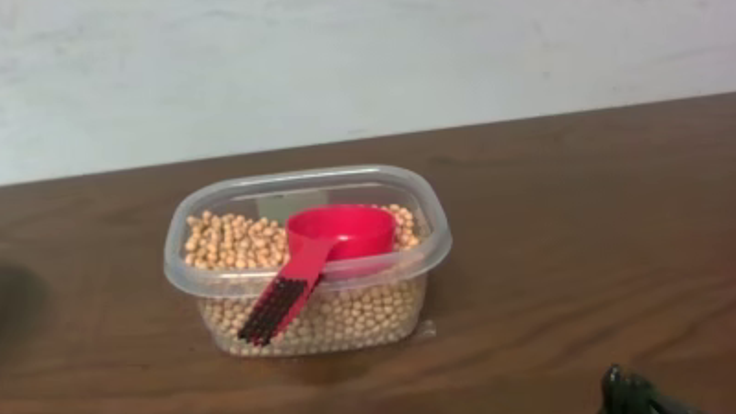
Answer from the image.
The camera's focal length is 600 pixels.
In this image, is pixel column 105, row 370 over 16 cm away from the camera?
yes
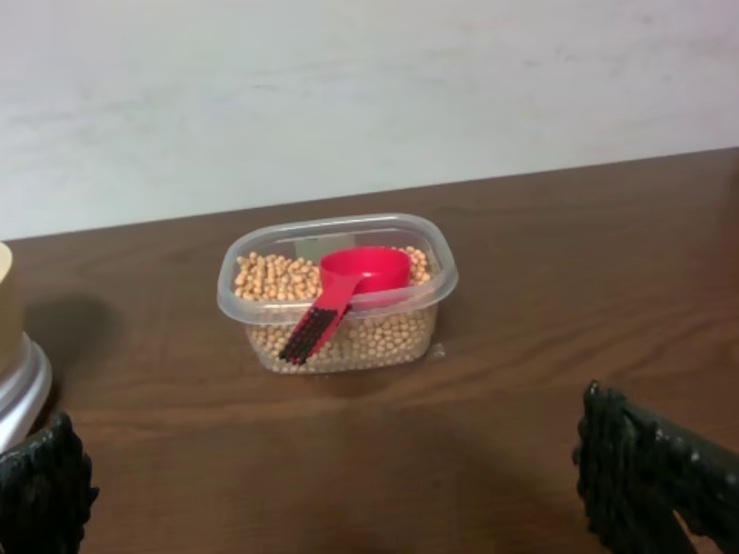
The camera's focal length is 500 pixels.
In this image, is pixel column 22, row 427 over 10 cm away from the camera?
yes
